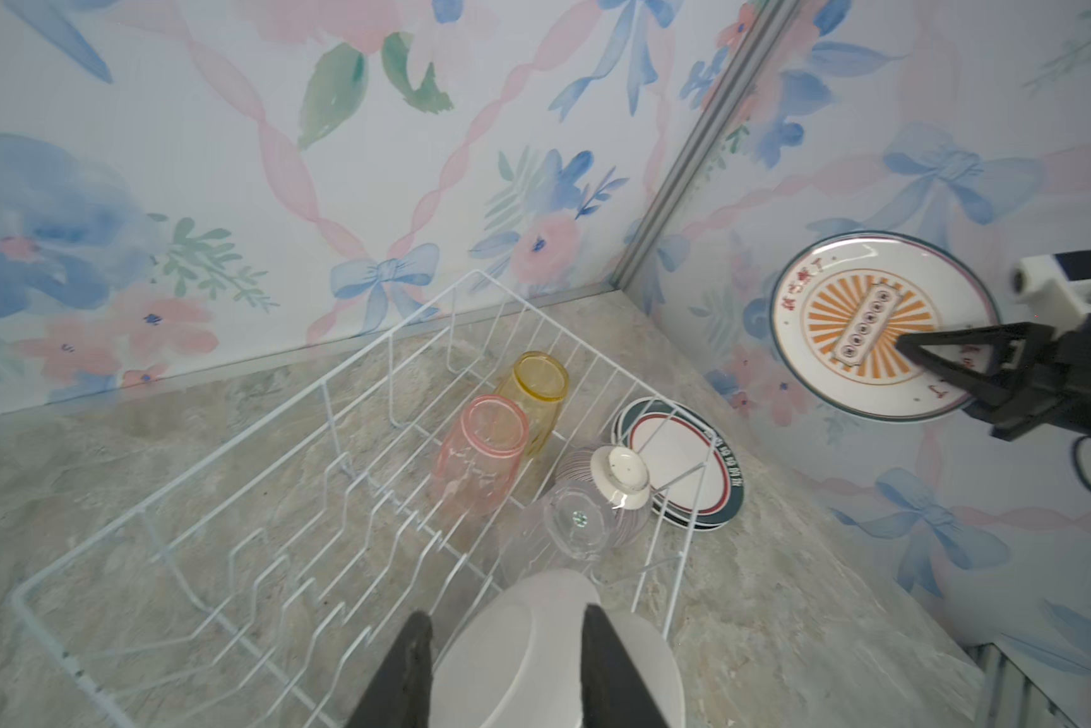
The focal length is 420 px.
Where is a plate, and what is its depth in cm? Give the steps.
Pixel: (869, 288)
Edge pixels: (845, 410), (911, 238)
Apparent size = √((911 - 845)² + (410 - 238)²) = 184 px
True size ≈ 16.5 cm
Distance from the camera = focal length × true size / apparent size = 420 × 16.5 / 184 = 37.7 cm
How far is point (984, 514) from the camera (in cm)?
54.0
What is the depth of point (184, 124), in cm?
32.0
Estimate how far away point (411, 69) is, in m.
0.385
